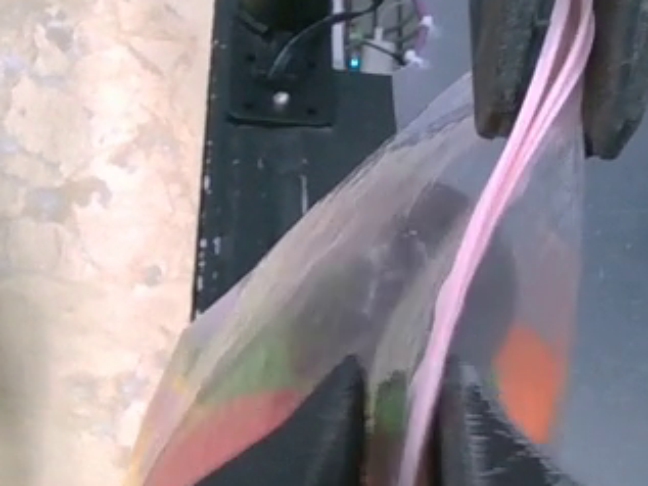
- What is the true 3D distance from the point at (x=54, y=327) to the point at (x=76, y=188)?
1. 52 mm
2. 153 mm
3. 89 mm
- 3. 89 mm
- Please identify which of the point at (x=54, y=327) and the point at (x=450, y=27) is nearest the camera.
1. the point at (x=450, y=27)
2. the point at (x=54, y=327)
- 2. the point at (x=54, y=327)
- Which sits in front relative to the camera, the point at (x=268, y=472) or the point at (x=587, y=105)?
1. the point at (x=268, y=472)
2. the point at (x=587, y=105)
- 1. the point at (x=268, y=472)
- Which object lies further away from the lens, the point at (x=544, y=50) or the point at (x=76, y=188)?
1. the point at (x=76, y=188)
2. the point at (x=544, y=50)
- 1. the point at (x=76, y=188)
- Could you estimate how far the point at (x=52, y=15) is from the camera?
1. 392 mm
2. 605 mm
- 2. 605 mm
